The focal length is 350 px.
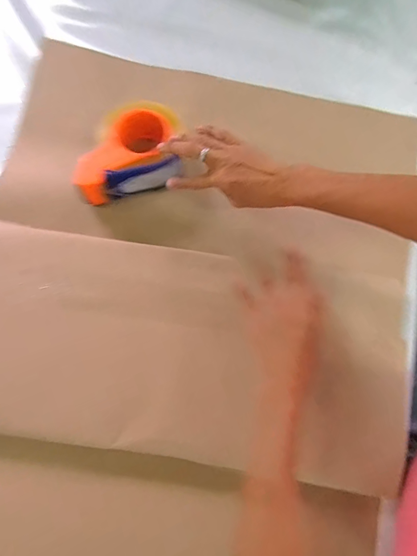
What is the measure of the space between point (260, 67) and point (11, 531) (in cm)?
80.6

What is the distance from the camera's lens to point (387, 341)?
0.436 m

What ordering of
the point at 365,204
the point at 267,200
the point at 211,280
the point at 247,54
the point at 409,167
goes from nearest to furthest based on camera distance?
1. the point at 365,204
2. the point at 267,200
3. the point at 211,280
4. the point at 409,167
5. the point at 247,54

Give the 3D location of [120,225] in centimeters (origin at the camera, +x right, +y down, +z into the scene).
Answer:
(-12.9, -7.7, 52.0)

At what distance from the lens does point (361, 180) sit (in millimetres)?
362

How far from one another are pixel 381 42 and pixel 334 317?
50.5cm

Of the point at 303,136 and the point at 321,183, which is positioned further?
the point at 303,136

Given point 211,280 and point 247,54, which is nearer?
point 211,280

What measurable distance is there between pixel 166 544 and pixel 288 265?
1.306ft

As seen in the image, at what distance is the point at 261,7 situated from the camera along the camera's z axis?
23.94 inches

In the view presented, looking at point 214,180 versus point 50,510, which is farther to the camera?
point 50,510

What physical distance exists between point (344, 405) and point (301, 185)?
258mm

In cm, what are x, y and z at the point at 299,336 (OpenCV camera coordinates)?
(10.1, 6.5, 39.4)

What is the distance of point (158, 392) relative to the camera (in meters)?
0.444

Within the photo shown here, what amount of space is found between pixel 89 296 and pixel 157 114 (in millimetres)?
270

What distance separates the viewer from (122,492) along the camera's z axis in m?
0.475

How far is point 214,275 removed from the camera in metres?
0.461

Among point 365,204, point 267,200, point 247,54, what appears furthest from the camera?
point 247,54

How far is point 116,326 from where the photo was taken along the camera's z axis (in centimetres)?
47.6

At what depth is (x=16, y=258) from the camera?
495mm

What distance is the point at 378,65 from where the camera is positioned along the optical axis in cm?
59.4

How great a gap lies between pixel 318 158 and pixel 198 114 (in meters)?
0.213

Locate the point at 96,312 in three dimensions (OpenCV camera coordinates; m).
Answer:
(-0.153, 0.047, 0.485)
